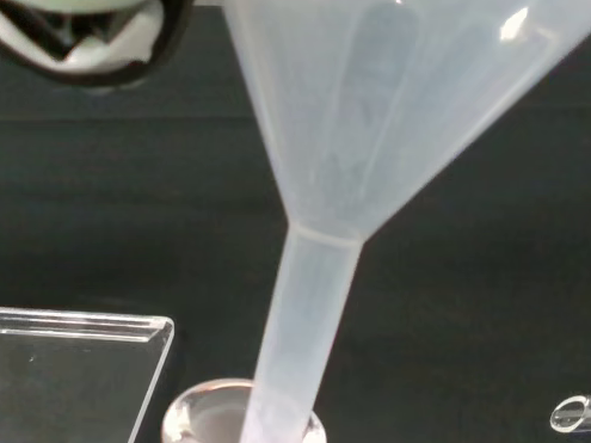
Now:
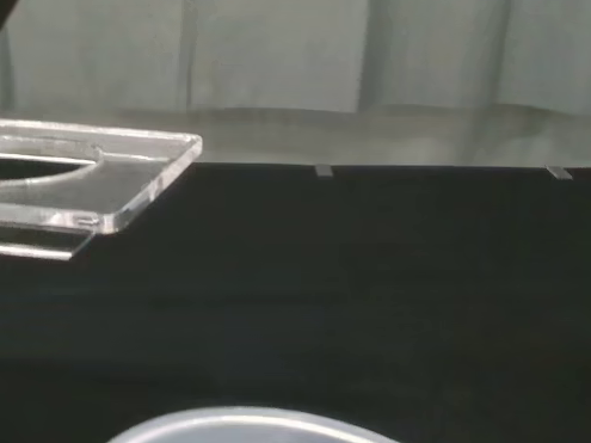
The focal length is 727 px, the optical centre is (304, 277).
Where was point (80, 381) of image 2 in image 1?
[8, 196]
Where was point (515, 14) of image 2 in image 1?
out of view
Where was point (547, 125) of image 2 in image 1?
out of view
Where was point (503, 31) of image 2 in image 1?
out of view
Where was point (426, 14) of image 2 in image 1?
out of view
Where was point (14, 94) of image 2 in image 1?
out of view
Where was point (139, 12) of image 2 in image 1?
out of view
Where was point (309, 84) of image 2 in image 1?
out of view
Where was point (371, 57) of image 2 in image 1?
out of view
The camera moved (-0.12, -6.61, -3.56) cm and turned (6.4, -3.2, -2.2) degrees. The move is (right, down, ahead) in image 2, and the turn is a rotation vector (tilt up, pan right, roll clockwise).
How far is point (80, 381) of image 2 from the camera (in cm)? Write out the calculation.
Same point in image 1: (8, 196)
Lens distortion: small
With the camera's turn undone = (8, 196) rotated by (-6.4, 3.2, 2.2) degrees = (58, 268)
Disparity in y = 268 - 381 = -113 px
Pixels from centre = 268 - 277 = -9 px
Depth = (focal length * move down - pixels from centre * move ahead) / disparity = (727 * (-6.61) - (-9) * (-3.56)) / (-113) = (-4805.47 - 32.04) / (-113) = -4837.51 / (-113) = 42.8 cm
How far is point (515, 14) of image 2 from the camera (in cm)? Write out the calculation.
Same point in image 1: out of view, so can't triangulate
Depth by eye ≈ 101.1 cm
